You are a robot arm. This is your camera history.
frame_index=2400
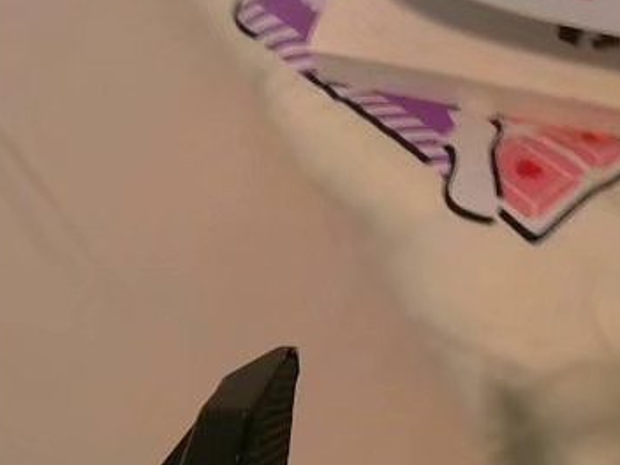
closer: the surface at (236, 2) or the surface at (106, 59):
the surface at (236, 2)
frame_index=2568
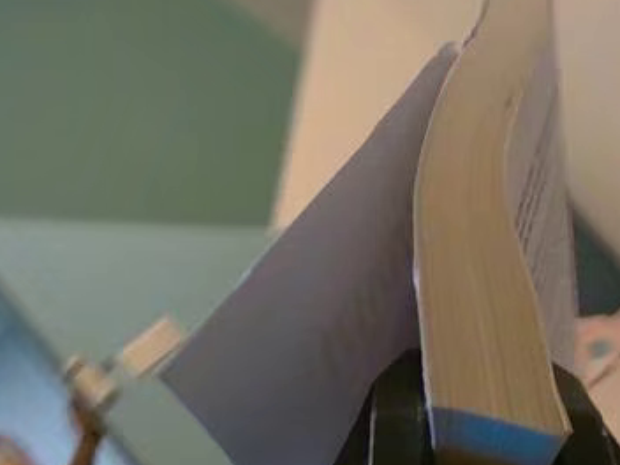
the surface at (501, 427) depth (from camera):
7.1 centimeters
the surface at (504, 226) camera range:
9.7 centimeters
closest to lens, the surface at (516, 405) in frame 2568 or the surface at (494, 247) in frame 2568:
the surface at (516, 405) in frame 2568
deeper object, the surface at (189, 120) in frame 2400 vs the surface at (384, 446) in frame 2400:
the surface at (189, 120) in frame 2400
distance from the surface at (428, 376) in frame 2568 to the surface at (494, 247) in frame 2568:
2.4 centimeters
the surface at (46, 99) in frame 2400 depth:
41.1 centimeters
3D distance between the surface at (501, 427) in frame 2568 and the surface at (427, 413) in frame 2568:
0.8 centimeters
